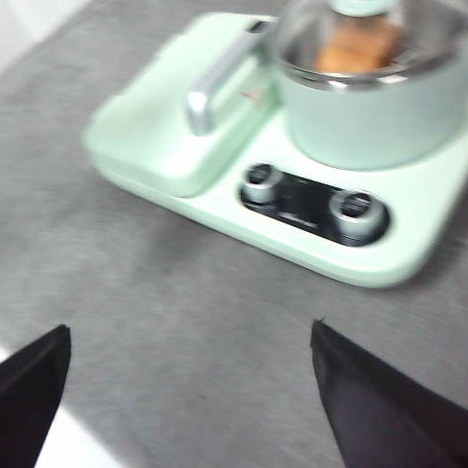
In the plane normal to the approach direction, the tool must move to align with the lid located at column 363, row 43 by 13.4 cm to the right and 8.5 cm up.
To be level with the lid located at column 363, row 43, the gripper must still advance 26.8 cm.
